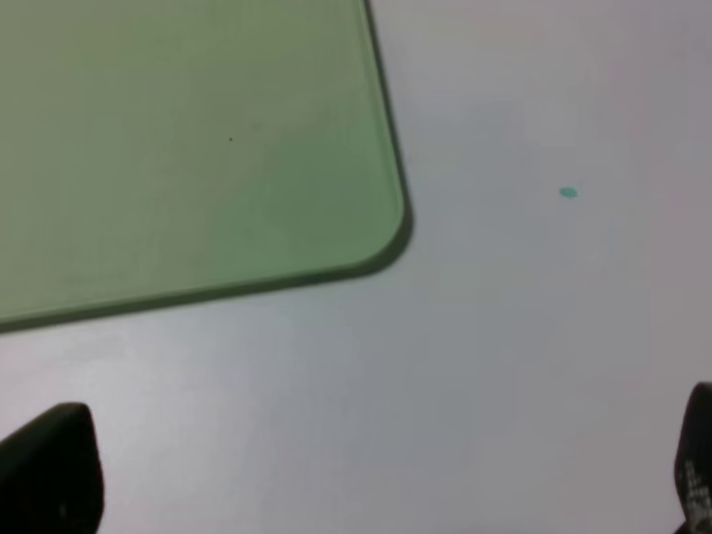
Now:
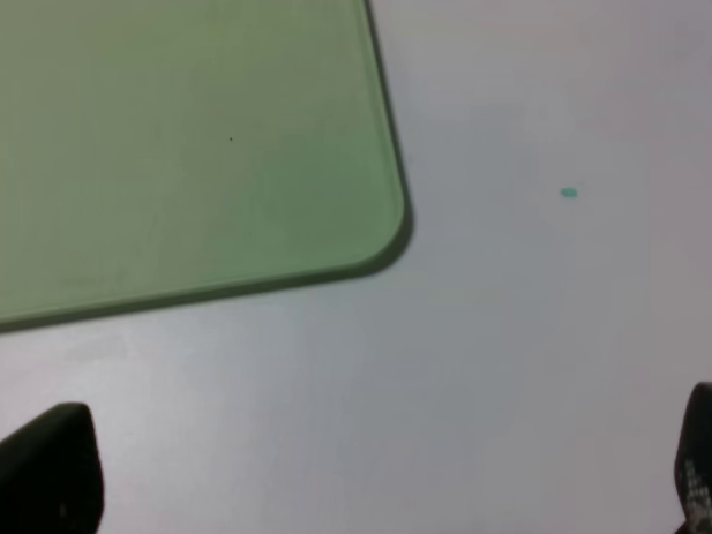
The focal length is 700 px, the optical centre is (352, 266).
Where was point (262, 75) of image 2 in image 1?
[262, 74]
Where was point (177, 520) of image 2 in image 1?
[175, 521]
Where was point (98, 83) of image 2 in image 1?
[97, 82]
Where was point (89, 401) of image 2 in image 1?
[88, 401]
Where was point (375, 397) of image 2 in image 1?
[375, 397]
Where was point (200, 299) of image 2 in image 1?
[199, 299]
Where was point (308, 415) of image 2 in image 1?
[308, 416]
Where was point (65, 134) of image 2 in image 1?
[64, 133]
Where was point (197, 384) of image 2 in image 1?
[196, 384]
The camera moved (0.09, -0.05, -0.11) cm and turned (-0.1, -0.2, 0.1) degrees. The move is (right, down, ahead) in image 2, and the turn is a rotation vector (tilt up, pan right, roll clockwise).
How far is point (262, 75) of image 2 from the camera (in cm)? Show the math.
Same point in image 1: (262, 74)
Lens distortion: small
With the camera's turn undone = (262, 74) rotated by (0.1, 0.2, -0.1) degrees = (264, 73)
Shift in x = 264 − 262 = 2 px, too small to triangulate
Depth ≈ 39.6 cm
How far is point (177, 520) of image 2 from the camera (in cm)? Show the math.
Same point in image 1: (175, 521)
Lens distortion: small
With the camera's turn undone = (175, 521) rotated by (0.1, 0.2, -0.1) degrees = (178, 520)
Shift in x = 178 − 177 = 1 px, too small to triangulate
Depth ≈ 32.8 cm
